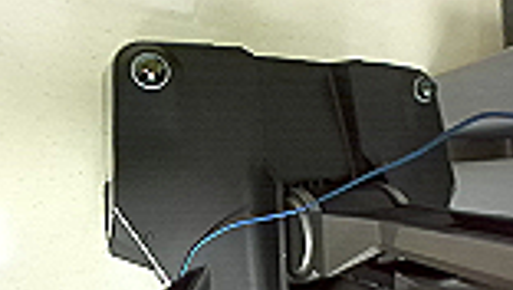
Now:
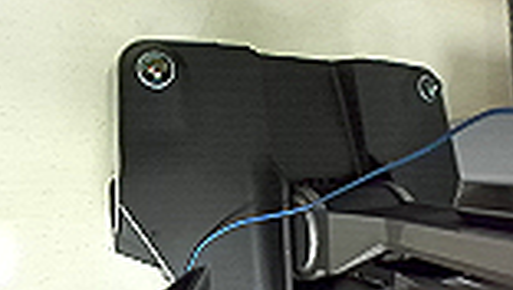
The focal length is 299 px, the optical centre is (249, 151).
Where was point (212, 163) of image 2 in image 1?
[206, 166]
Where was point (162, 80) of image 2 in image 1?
[156, 82]
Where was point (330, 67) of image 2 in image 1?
[326, 69]
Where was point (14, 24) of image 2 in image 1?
[8, 24]
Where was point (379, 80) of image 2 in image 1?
[375, 83]
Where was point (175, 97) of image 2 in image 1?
[170, 99]
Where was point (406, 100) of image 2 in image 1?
[402, 103]
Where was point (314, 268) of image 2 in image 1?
[307, 271]
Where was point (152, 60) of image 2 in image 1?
[147, 61]
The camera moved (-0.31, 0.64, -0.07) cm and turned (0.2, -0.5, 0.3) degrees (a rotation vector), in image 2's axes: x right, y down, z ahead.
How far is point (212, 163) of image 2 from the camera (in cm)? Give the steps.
Match in image 1: (206, 166)
Lens distortion: small
Without the rotation = (206, 166) rotated by (-0.2, 0.5, -0.3) degrees = (209, 167)
Shift in y = 167 - 163 = 4 px, too small to triangulate
Depth ≈ 43.8 cm
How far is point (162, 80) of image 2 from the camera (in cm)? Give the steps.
Match in image 1: (156, 82)
Lens distortion: small
Without the rotation = (156, 82) rotated by (-0.2, 0.5, -0.3) degrees = (159, 84)
Shift in y = 84 - 80 = 4 px, too small to triangulate
Depth ≈ 43.3 cm
